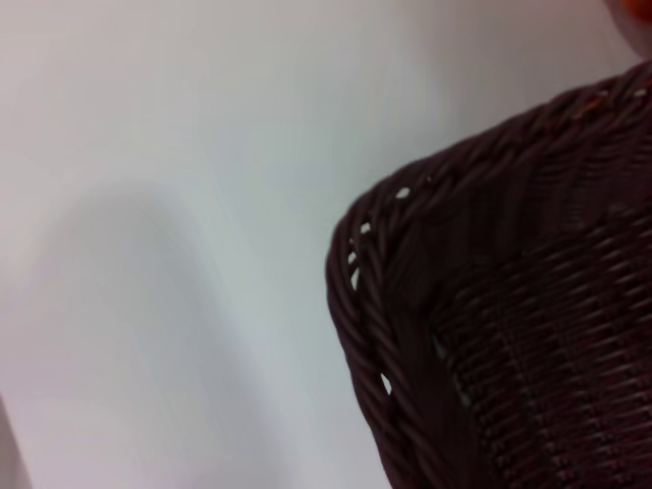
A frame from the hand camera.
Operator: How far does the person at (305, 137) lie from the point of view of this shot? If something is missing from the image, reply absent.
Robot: absent
